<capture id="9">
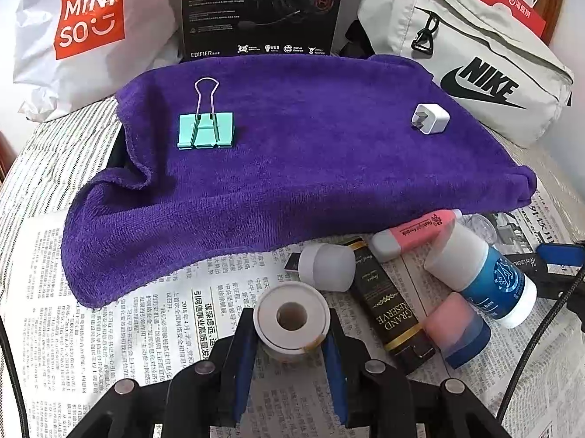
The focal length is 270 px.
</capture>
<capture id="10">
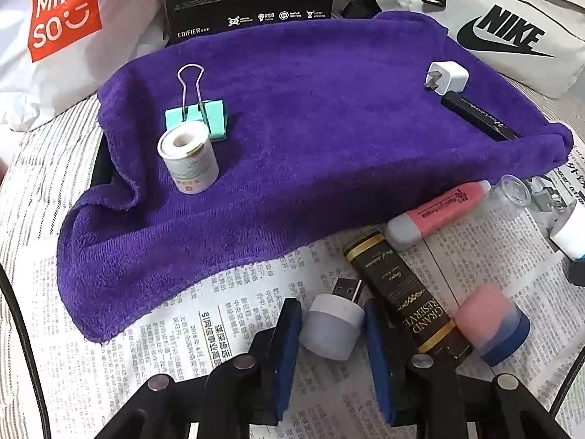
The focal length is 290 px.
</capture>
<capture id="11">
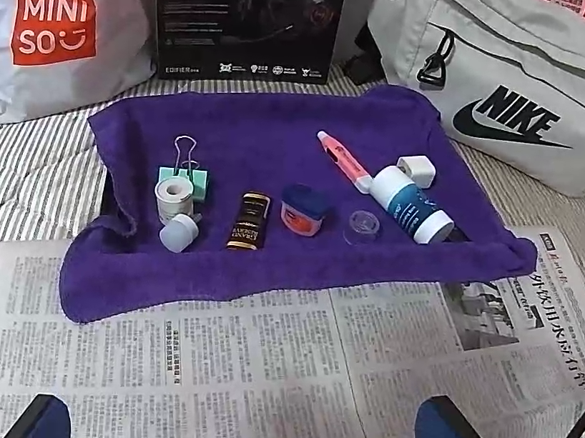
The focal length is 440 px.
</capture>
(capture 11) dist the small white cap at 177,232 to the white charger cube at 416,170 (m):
0.226
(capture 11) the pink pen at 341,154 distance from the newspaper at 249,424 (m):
0.267
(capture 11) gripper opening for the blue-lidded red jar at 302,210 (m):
0.037
